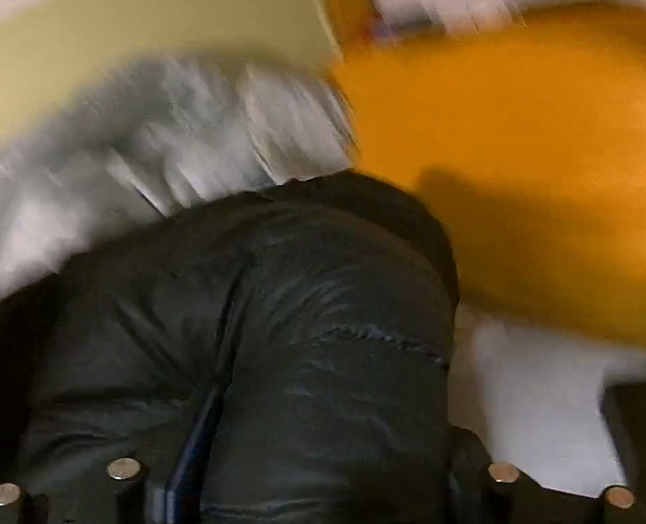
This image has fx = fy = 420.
**Question:** What's the depth to the spot at pixel (379,467)? Report lengths in centimetres. Digits only.
**Answer:** 7.1

**Question:** What's the depth to the spot at pixel (478,303)? Report lengths in centimetres. Digits only.
**Answer:** 32.6

**Question:** What's the depth to the spot at pixel (641,288)? Report lengths in centimetres. Digits only.
**Answer:** 19.4

